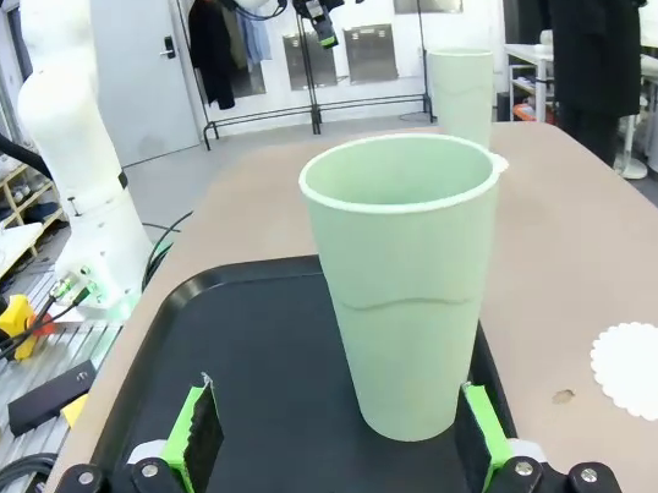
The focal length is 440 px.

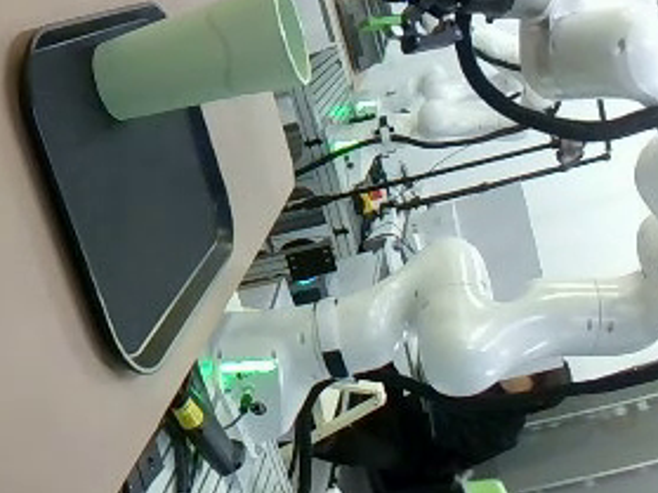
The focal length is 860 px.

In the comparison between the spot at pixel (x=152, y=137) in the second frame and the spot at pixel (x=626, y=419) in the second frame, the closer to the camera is the spot at pixel (x=152, y=137) in the second frame.
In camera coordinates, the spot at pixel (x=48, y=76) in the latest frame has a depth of 0.56 m.
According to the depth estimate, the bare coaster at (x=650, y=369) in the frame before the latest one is 0.25 m from the camera.
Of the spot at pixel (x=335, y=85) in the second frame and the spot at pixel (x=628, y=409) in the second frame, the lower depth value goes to the spot at pixel (x=335, y=85) in the second frame.
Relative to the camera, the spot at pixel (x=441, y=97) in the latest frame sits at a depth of 2.96 m.
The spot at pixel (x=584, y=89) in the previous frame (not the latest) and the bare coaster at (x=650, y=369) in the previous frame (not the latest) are 1.86 m apart.
